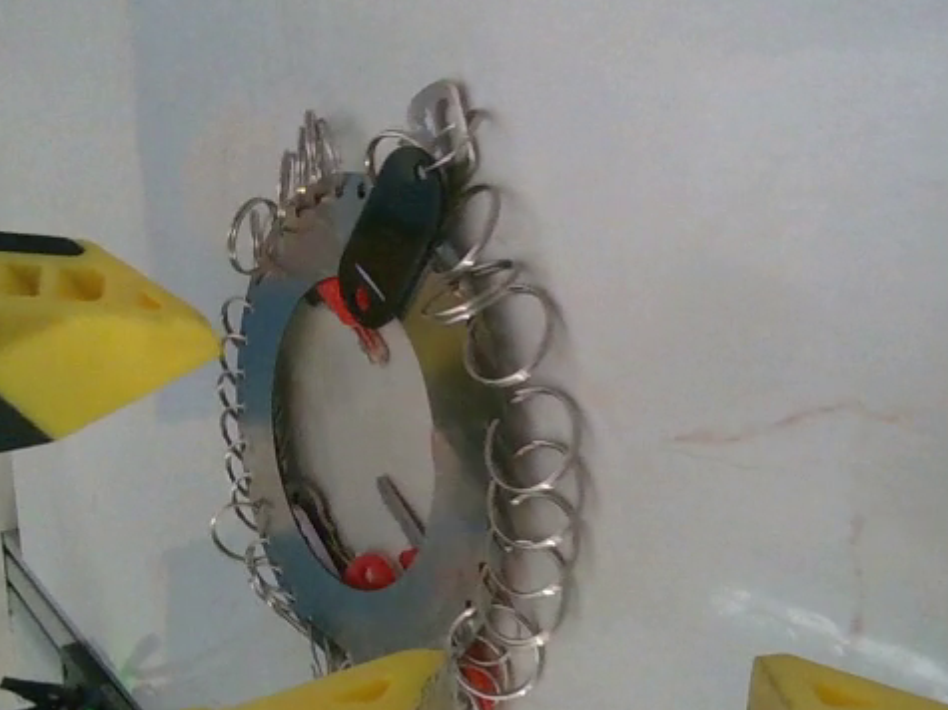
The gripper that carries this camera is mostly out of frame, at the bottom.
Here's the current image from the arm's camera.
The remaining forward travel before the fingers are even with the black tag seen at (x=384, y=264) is one hundred fourteen millimetres.
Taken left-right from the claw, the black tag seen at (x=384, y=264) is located fifty-two millimetres to the left.
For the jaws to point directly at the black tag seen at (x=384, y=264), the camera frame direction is up.
